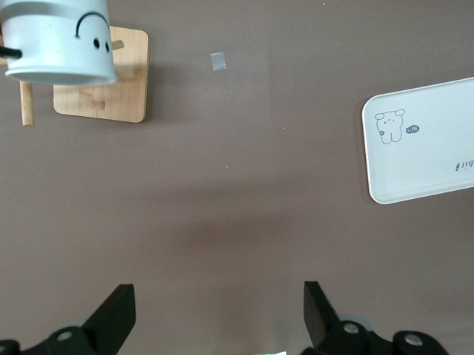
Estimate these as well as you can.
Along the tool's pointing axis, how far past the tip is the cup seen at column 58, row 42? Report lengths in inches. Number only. 3.9
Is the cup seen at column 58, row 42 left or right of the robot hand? left
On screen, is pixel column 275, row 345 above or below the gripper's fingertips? below
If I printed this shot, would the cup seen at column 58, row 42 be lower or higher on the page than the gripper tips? higher
